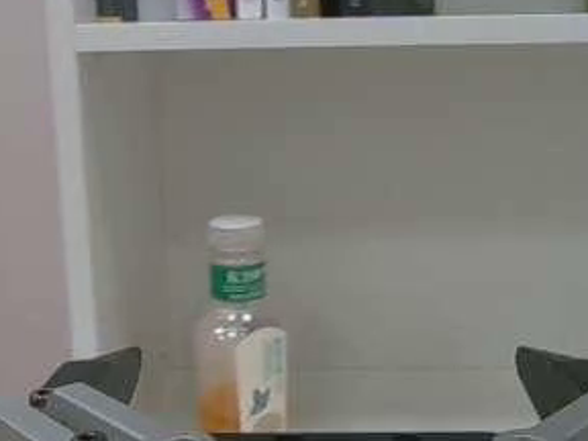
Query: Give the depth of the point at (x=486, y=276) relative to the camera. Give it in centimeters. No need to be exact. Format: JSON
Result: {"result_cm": 79}
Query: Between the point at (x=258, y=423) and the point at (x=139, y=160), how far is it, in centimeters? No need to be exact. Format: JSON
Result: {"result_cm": 25}
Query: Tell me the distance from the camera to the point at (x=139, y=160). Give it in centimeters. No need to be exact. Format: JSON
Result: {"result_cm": 69}
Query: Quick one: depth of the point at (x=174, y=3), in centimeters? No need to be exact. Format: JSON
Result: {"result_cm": 58}
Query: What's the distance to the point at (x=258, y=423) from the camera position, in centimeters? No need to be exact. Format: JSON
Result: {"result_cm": 59}
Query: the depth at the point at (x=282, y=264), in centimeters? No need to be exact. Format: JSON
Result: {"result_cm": 80}
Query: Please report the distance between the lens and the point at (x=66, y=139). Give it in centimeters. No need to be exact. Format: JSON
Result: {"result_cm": 53}
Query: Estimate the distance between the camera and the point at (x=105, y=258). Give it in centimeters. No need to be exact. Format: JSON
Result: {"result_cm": 59}
